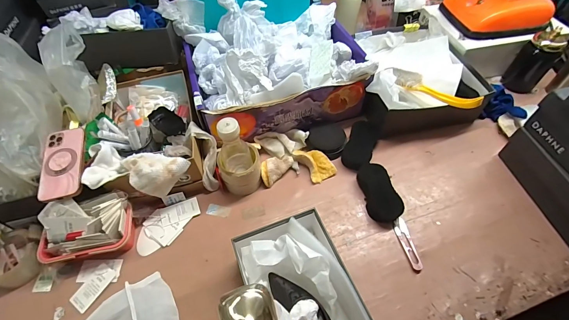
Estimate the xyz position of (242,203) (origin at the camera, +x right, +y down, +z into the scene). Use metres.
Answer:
(-0.092, 0.094, 0.630)

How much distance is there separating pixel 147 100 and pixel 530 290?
87.5 cm

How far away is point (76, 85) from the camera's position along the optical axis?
59.4 cm

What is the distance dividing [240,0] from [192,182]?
45.1cm

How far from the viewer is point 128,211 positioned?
0.563m

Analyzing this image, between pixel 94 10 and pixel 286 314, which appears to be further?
pixel 94 10

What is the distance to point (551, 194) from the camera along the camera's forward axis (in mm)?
570

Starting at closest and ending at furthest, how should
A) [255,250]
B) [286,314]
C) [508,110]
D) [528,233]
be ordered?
1. [286,314]
2. [255,250]
3. [528,233]
4. [508,110]

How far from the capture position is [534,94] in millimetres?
785

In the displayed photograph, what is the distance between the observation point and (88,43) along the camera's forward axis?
657 mm

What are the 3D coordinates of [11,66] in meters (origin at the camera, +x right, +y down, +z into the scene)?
(-0.482, -0.164, 0.492)

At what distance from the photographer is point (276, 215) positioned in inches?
23.91

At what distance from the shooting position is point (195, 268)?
55.1 centimetres

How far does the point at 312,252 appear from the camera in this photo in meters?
0.471

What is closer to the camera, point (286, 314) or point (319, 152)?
point (286, 314)

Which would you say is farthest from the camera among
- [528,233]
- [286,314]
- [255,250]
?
[528,233]

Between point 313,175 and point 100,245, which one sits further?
point 313,175

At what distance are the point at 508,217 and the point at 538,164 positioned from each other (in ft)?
0.380

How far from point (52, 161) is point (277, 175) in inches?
17.20

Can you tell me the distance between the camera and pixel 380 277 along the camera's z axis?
53.6 centimetres

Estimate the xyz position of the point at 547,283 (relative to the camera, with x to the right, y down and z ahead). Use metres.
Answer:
(0.448, 0.211, 0.519)

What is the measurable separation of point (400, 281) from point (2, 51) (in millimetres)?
813

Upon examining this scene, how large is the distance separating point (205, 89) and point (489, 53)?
745 millimetres
